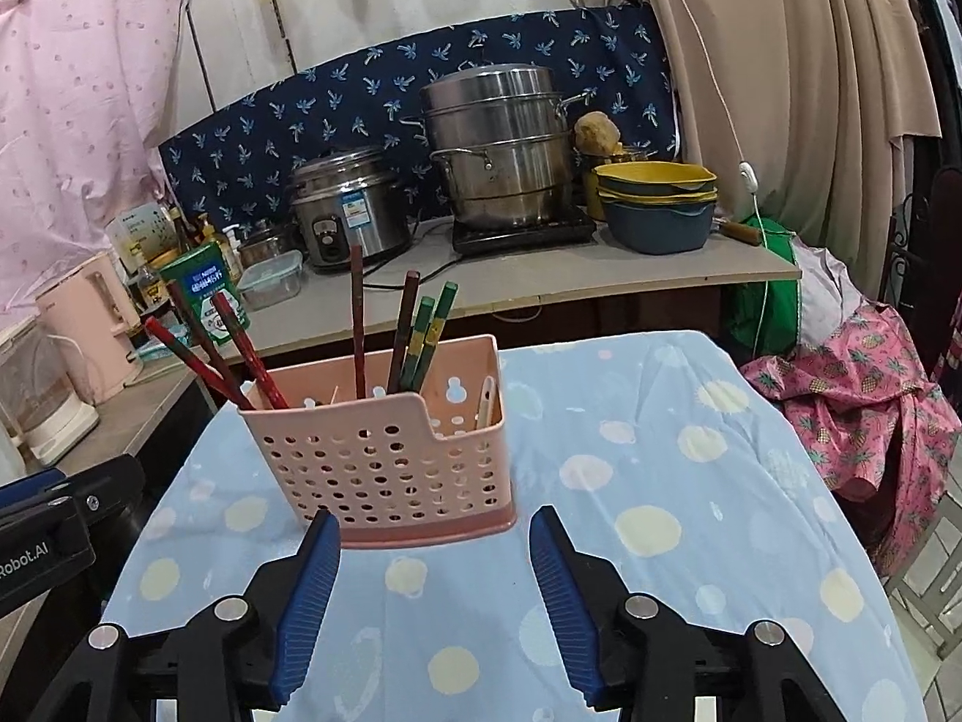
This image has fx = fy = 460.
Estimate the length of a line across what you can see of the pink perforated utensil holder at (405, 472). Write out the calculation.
Physical size ≈ 15.4 cm
Opposite edges: (366, 358), (395, 547)
Size in pixels = sqrt((395 - 366)^2 + (547 - 358)^2) = 191 px
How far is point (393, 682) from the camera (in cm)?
26.5
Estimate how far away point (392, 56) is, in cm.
88.2
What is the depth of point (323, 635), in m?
0.30
